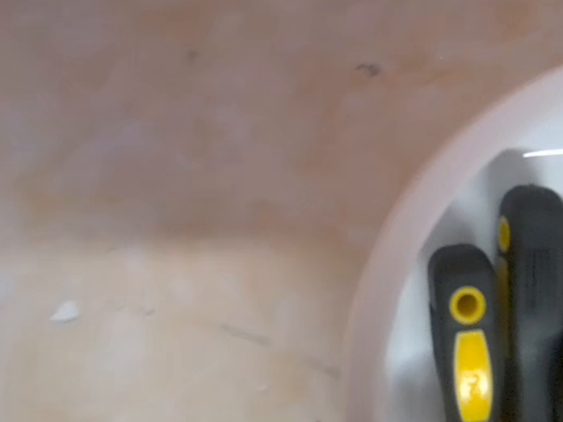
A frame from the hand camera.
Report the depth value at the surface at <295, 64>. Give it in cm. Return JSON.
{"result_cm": 13.8}

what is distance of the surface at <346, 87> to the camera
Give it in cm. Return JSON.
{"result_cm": 13.7}

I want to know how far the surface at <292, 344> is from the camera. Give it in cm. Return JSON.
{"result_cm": 14.9}

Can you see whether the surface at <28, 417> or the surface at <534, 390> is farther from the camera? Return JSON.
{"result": "surface at <28, 417>"}

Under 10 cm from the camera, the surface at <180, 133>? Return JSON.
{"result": false}

